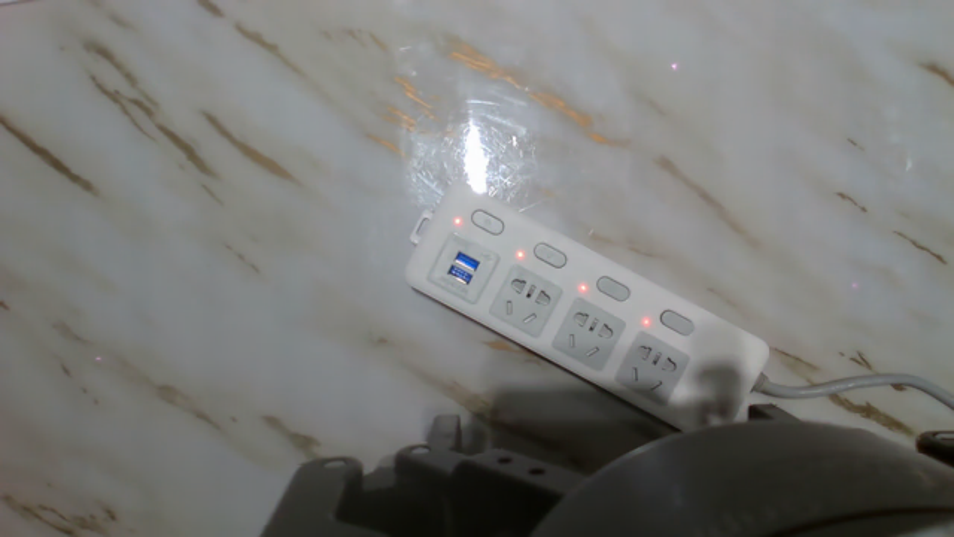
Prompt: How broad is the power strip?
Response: Roughly 6.8 cm.

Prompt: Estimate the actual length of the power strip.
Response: My estimate is 22.6 cm.

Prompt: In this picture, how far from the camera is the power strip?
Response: 39.8 cm, roughly.

